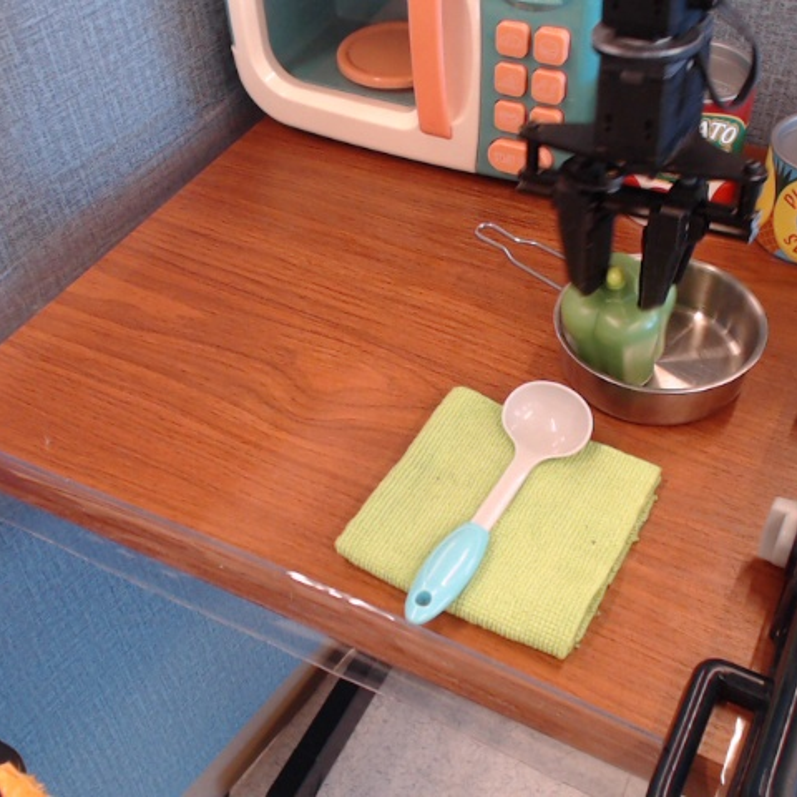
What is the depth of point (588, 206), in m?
0.411
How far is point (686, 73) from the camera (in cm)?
37.9
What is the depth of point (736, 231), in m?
0.391
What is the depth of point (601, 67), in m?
0.373
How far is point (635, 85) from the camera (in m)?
0.371
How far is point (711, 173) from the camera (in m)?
0.379
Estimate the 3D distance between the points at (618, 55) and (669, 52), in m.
0.018
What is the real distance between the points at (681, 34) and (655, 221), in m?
0.070
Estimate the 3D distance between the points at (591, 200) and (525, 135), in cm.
3.8
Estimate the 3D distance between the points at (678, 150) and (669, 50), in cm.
4.8
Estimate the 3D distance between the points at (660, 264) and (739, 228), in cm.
3.5
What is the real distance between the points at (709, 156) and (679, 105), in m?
0.023
